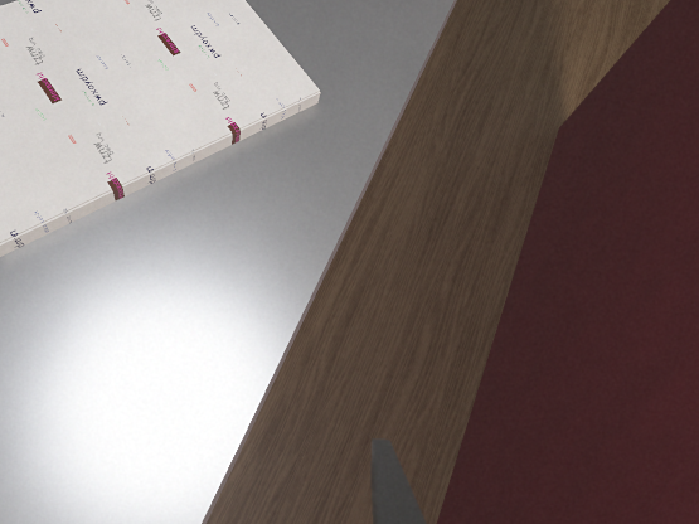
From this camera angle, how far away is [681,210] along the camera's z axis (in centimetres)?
75.2

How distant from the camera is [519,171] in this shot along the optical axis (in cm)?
141.1

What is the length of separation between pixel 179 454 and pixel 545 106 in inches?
56.19

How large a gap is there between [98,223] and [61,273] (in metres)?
0.03

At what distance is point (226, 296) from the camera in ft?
1.05

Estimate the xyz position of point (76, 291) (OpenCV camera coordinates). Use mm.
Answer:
(-135, 15, 304)

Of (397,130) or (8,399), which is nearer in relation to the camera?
(8,399)

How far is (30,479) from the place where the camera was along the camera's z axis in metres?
0.27

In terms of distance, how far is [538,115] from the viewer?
4.913 feet

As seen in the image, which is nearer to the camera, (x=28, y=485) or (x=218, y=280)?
(x=28, y=485)

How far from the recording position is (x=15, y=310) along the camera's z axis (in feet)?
0.96

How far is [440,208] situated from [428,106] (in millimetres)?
267

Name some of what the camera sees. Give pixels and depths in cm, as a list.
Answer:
- book (102, 92): 34.2 cm

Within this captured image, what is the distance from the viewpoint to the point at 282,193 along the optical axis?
13.93 inches

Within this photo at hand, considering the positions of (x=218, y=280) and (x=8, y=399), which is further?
(x=218, y=280)

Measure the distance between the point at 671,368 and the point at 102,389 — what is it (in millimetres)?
553

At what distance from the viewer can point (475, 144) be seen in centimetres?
141.6

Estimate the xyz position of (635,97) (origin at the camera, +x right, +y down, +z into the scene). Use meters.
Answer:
(0.495, -0.285, 1.089)
